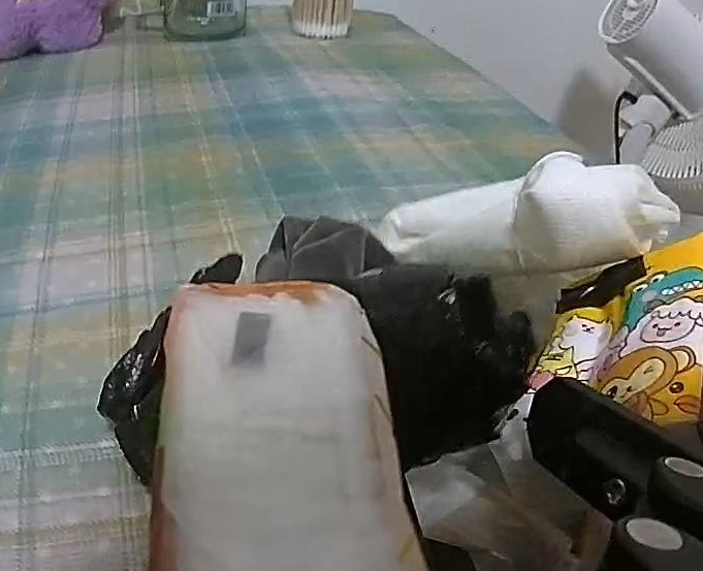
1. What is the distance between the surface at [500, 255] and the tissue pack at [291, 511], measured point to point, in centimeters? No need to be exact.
12 cm or so.
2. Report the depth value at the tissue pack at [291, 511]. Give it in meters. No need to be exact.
It's 0.06 m away.
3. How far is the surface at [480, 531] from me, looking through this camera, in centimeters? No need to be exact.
Somewhere near 14 cm.
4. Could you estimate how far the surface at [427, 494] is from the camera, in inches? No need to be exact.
6 in.
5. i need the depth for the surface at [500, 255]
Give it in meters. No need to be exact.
The surface at [500, 255] sits about 0.17 m away.
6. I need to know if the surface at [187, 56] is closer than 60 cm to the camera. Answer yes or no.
Yes.
